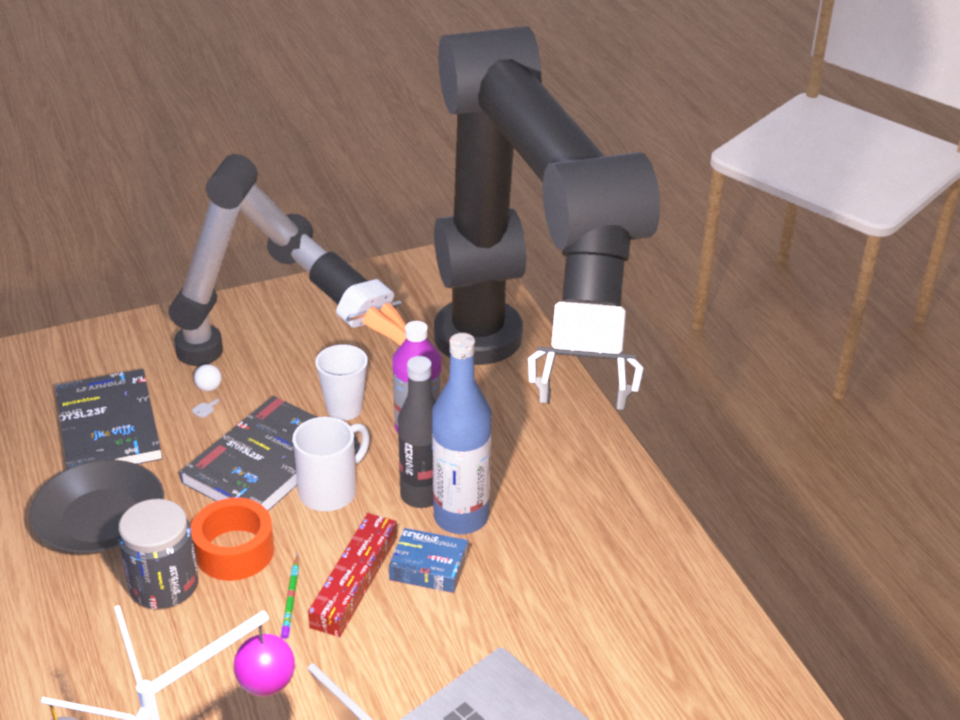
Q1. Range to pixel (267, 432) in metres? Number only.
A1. 2.01

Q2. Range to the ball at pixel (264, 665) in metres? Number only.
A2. 1.50

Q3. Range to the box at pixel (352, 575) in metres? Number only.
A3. 1.79

